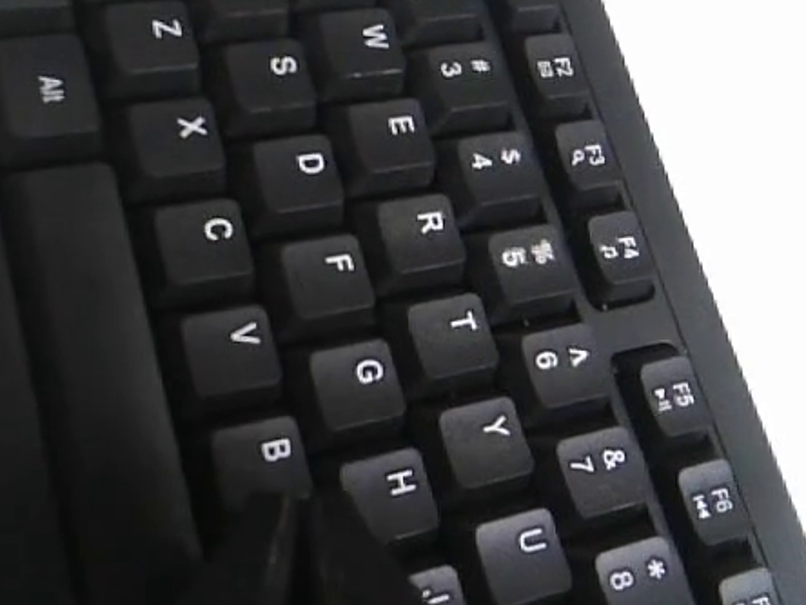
Compute the distance along the gripper's forward axis from the finger tips to the keyboard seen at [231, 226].
(A) 2.8 centimeters
(B) 4.7 centimeters
Answer:
B
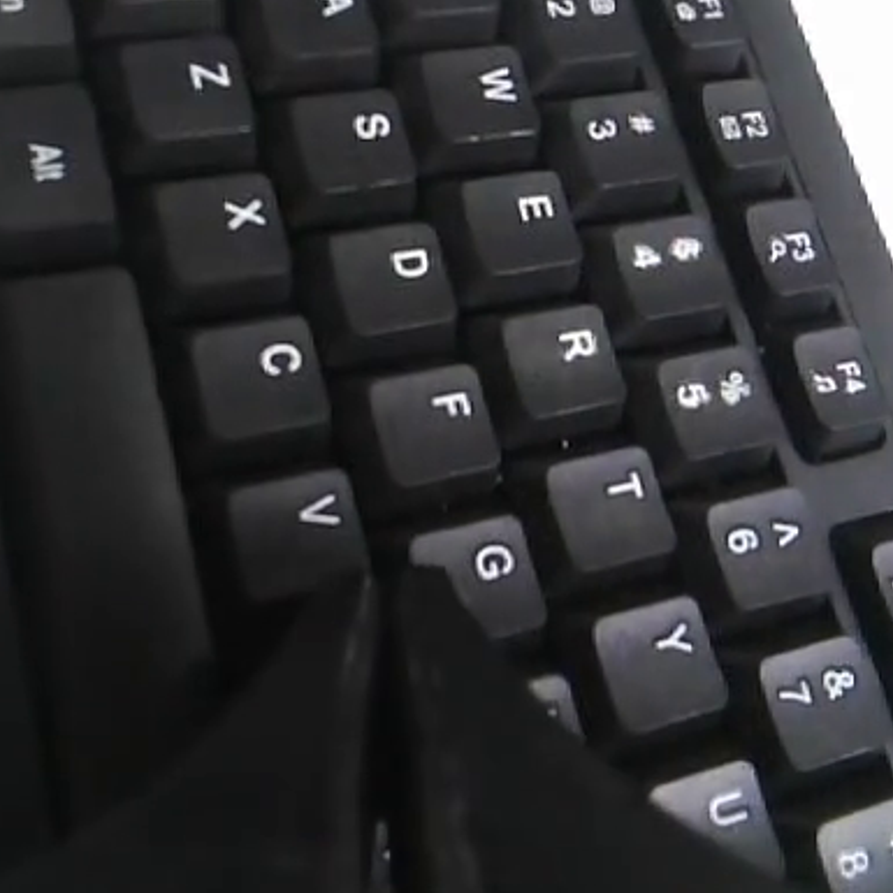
Compute the distance along the gripper's forward axis from the finger tips to the keyboard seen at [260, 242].
(A) 3.5 centimeters
(B) 0.8 centimeters
(C) 7.5 centimeters
(D) 1.7 centimeters
Answer:
A
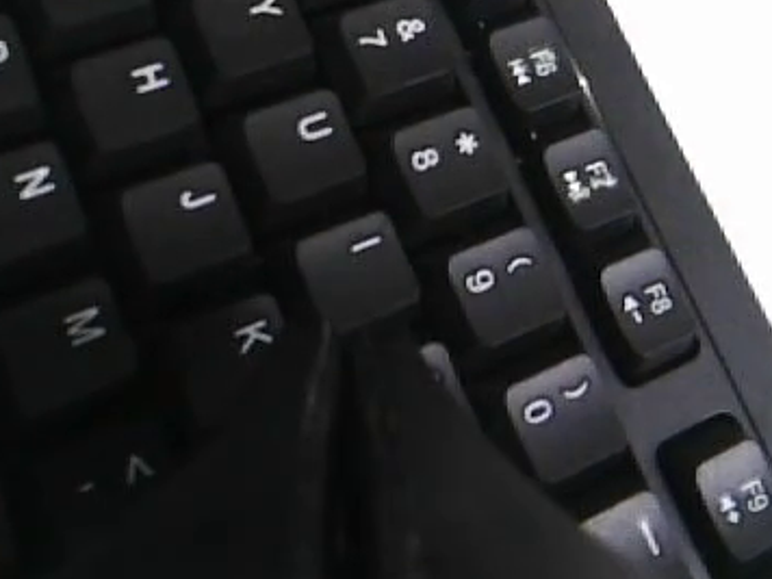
Compute the distance along the gripper's forward axis from the finger tips to the keyboard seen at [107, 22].
(A) 1.8 centimeters
(B) 2.8 centimeters
(C) 4.5 centimeters
Answer:
C
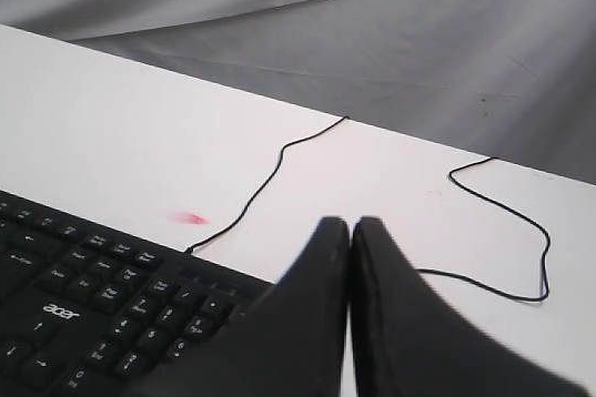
Compute the distance along the gripper's forward axis from the finger tips to the keyboard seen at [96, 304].
(A) 2.2 centimeters
(B) 8.9 centimeters
(C) 4.5 centimeters
(D) 18.0 centimeters
Answer:
D
